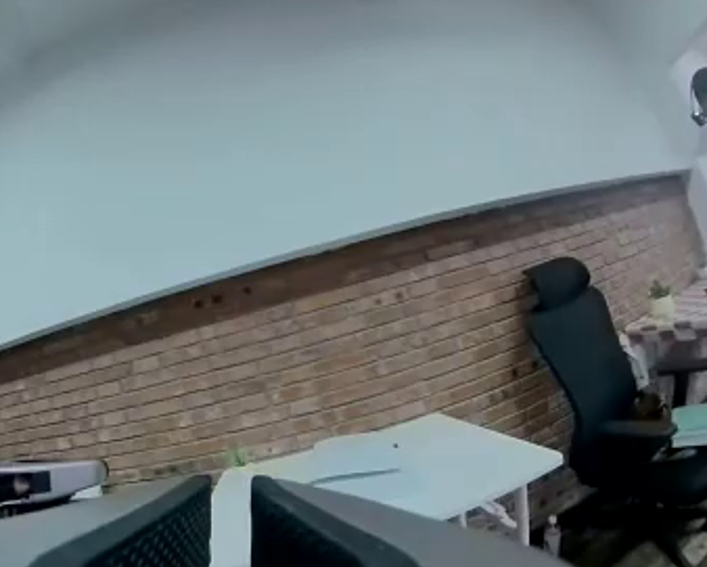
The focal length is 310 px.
[request] Pick the nearer of the table at x=461, y=461 and the spot at x=249, y=262.
[reply] The table at x=461, y=461, by the look of it.
[request] How far off is the spot at x=310, y=197 from whoever took this picture? A rough figure will do.
[reply] Estimated at 109 centimetres.
[request] Please report the distance between the lens and the spot at x=335, y=172. A rough figure will do.
[reply] It's about 114 centimetres away.
